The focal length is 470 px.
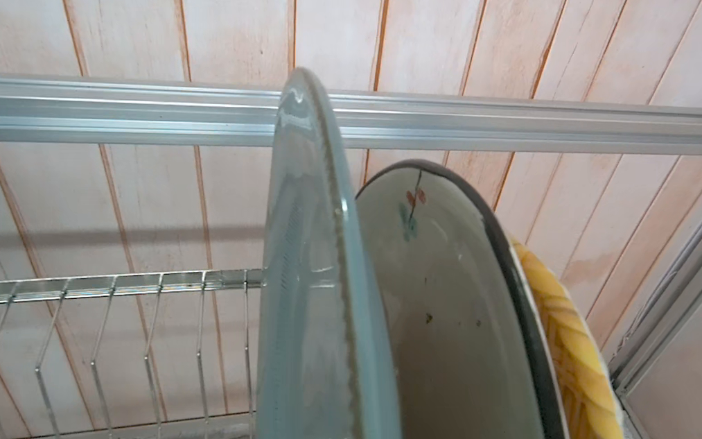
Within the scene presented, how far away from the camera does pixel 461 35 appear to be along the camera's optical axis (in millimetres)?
359

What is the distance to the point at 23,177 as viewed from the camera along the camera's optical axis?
0.376m

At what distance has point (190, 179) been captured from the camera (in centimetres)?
39.8

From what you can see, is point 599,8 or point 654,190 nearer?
point 599,8

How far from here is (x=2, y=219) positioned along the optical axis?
394mm

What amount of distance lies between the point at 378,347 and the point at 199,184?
355 millimetres

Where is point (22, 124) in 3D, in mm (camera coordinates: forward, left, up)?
(304, 202, 54)

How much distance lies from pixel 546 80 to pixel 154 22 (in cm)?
30.5

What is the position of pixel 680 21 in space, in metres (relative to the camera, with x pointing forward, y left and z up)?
(0.373, -0.274, 0.153)

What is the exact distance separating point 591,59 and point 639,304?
0.366 metres

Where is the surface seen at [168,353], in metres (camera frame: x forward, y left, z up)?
(0.508, 0.194, -0.136)

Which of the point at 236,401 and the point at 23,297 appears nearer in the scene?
the point at 23,297

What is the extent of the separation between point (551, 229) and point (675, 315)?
0.237 meters

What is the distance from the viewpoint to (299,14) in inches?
13.27

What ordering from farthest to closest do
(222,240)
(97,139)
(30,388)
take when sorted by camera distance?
(30,388) > (222,240) > (97,139)

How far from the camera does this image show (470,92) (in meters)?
0.389

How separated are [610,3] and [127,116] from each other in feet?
1.196

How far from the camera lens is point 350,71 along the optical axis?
0.365m

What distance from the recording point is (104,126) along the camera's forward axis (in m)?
0.313

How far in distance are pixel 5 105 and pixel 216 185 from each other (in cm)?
14.7

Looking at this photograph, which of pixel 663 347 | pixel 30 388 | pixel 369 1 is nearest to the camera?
pixel 369 1

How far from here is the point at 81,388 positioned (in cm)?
51.5

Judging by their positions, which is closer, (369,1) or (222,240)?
(369,1)
